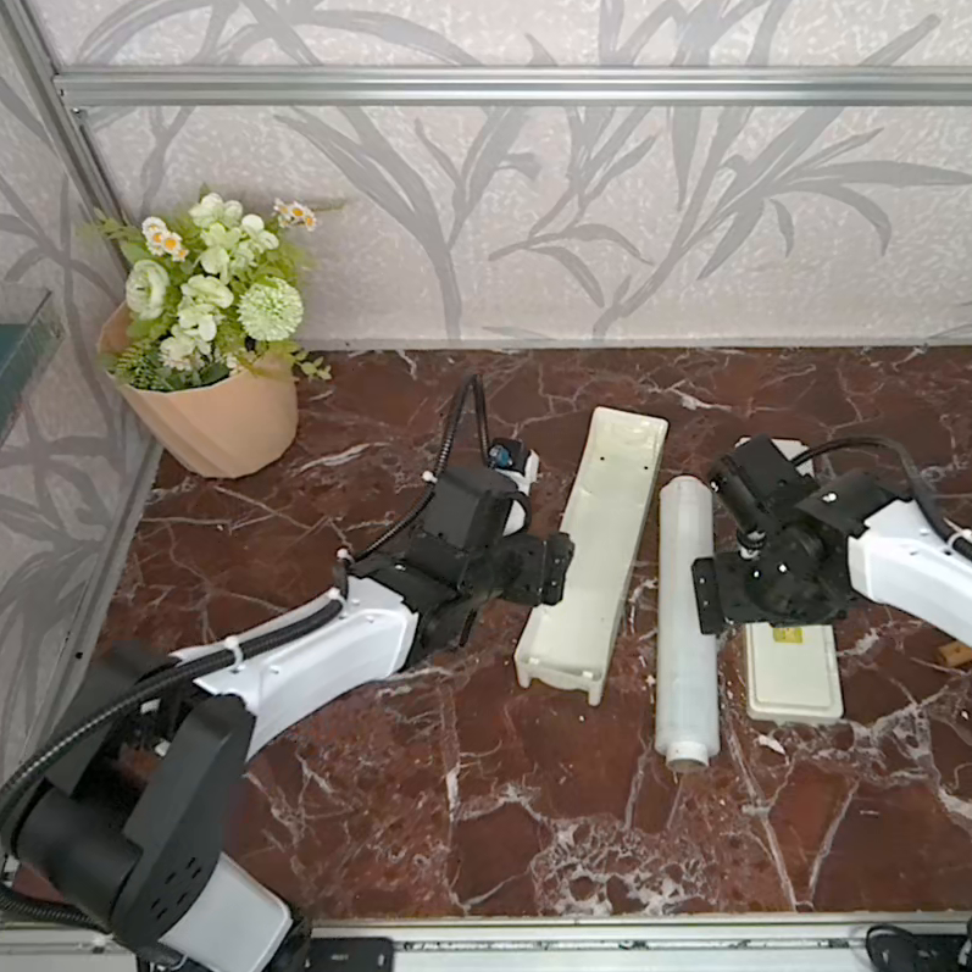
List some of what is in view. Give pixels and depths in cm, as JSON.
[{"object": "potted white flower plant", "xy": [201, 335], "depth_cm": 88.5}]
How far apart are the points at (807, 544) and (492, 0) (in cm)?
63.9
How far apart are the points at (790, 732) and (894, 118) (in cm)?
68.7
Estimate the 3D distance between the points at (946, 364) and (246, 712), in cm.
103.3
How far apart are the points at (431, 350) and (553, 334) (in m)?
0.17
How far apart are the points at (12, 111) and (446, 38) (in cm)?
45.2
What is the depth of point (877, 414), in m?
1.16
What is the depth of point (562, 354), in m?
1.24
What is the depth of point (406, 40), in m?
0.95
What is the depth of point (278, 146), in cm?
104.0
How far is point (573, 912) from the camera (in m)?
0.79
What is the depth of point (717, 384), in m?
1.20
